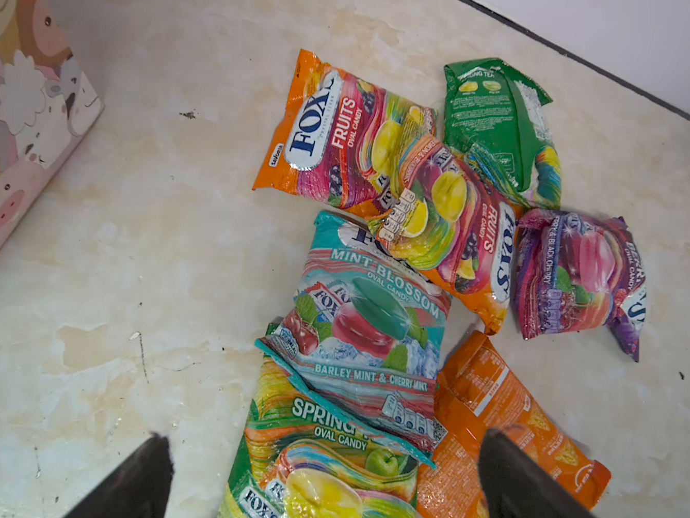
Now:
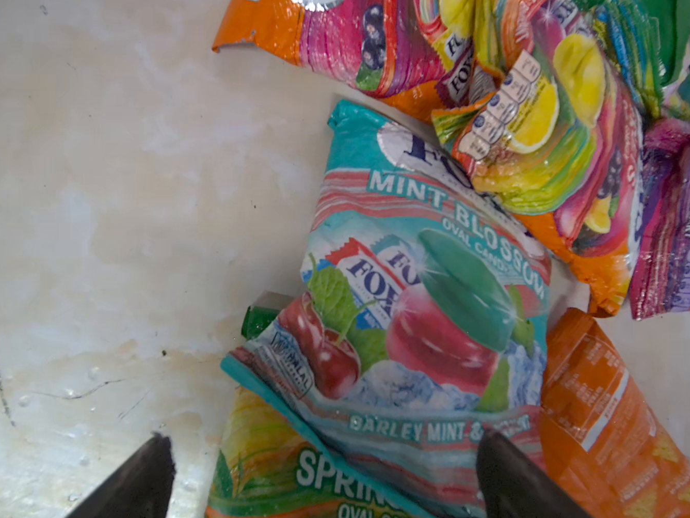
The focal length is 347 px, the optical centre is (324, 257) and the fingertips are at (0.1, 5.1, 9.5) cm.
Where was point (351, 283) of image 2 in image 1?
[315, 301]
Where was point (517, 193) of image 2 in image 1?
[413, 258]
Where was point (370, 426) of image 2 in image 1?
[324, 370]
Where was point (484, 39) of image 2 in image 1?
[393, 179]
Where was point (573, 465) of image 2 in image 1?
[469, 425]
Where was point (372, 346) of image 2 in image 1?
[324, 330]
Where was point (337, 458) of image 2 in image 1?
[309, 390]
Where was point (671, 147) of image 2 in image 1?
[535, 227]
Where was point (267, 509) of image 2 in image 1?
[276, 425]
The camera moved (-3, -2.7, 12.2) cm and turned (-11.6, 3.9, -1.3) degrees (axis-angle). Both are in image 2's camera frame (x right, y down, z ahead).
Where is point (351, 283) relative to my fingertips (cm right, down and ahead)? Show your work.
Same point in image 1: (315, 301)
Lens distortion: small
With the camera's turn undone = (315, 301) rotated by (11.6, -3.9, 1.3) degrees = (291, 230)
Parallax in x = 291 - 351 = -60 px
Pixels from centre = 291 - 324 = -33 px
Depth = (focal length * move right - pixels from centre * move ahead) / parallax = (347 * (-3) - (-33) * 12.2) / (-60) = (-1041 - (-402.6)) / (-60) = -638.4 / (-60) = 10.6 cm
Right of the camera = (x - centre x) * depth / focal length = (351 - 324) * 10.6 / 347 = 0.8 cm
Down from the camera = (y - centre y) * depth / focal length = (283 - 257) * 10.6 / 347 = 0.8 cm
Offset = (right, down, depth) - fingertips = (0.8, 0.8, 10.6) - (0.1, 5.1, 9.5) = (0.7, -4.3, 1.1) cm
Between the fingers? no
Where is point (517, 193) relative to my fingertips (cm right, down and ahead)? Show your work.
Same point in image 1: (413, 258)
Lens distortion: small
With the camera's turn undone = (413, 258) rotated by (11.6, -3.9, 1.3) degrees = (390, 189)
Parallax in x = 390 - 517 = -127 px
Pixels from centre = 390 - 324 = 66 px
Depth = (focal length * move right - pixels from centre * move ahead) / parallax = (347 * (-3) - 66 * 12.2) / (-127) = (-1041 - 805.2) / (-127) = -1846.2 / (-127) = 14.5 cm
Right of the camera: about 8.1 cm
Down from the camera: about -2.5 cm
Offset = (right, down, depth) - fingertips = (8.1, -2.5, 14.5) - (0.1, 5.1, 9.5) = (8.0, -7.6, 5.0) cm
Between the fingers? no
